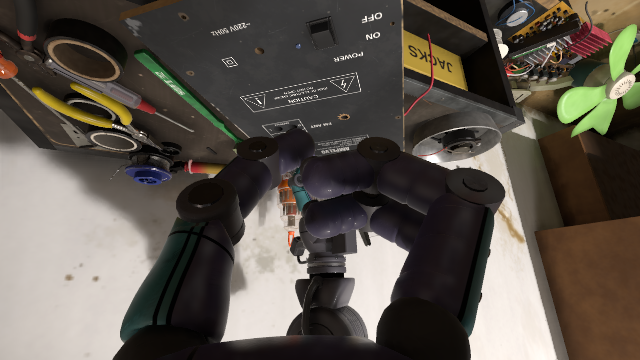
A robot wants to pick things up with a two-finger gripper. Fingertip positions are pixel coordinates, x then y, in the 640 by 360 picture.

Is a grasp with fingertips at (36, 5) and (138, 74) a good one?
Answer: Yes

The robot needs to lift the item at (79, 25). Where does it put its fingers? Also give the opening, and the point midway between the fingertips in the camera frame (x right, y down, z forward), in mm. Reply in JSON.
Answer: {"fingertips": [[37, 4], [126, 80]], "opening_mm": 73, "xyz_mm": [-173, -98, 212]}

